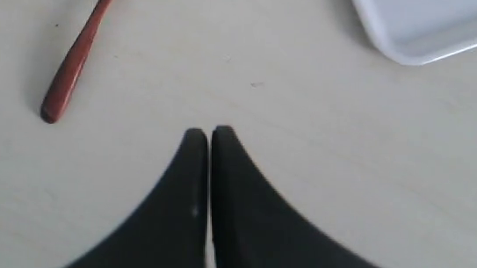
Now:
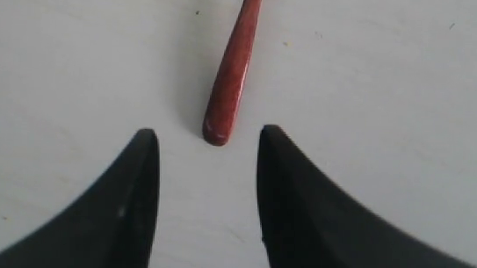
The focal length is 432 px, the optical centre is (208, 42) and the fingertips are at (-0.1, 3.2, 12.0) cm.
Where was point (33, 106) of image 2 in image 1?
out of view
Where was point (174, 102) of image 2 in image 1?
[24, 86]
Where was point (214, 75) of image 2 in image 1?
[56, 70]
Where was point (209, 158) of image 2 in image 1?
[41, 132]
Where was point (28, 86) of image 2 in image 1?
out of view
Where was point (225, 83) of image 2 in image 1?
[62, 76]
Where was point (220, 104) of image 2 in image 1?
[55, 90]
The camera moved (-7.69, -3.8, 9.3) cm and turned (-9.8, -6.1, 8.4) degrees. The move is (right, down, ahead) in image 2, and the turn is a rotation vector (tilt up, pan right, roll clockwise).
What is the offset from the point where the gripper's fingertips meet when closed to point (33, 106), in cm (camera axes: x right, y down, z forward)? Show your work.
In image 1: out of view, so can't triangulate
Depth ≈ 23.6 cm
Right of the camera = (x − centre x) × depth ÷ focal length = (33 − 208) × 23.6 ÷ 432 = -9.6 cm
Down from the camera = (y − centre y) × depth ÷ focal length = (106 − 42) × 23.6 ÷ 432 = 3.5 cm
From the fingertips = (right, down, depth) − fingertips = (-9.6, 3.5, 23.6) − (-0.1, 3.2, 12.0) = (-9.5, 0.3, 11.6) cm
Between the fingers? no
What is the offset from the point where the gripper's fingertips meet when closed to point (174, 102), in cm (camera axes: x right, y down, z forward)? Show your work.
In image 1: (24, 86)
Lens distortion: small
Corrected for the turn = (24, 86) rotated by (9.8, 6.1, -8.4) degrees = (80, 34)
Disparity in x = 80 − 174 = -94 px
Pixels from centre = 80 − 208 = -128 px
Depth = (focal length × move right − pixels from centre × move ahead) ÷ disparity = (432 × (-7.69) − (-128) × 9.3) ÷ (-94) = (-3322.08 − (-1190.4)) ÷ (-94) = -2131.68 ÷ (-94) = 22.7 cm
Right of the camera = (x − centre x) × depth ÷ focal length = (174 − 208) × 22.7 ÷ 432 = -1.8 cm
Down from the camera = (y − centre y) × depth ÷ focal length = (102 − 42) × 22.7 ÷ 432 = 3.2 cm
From the fingertips = (right, down, depth) − fingertips = (-1.8, 3.2, 22.7) − (-0.1, 3.2, 12.0) = (-1.7, 0.0, 10.7) cm
Between the fingers? no
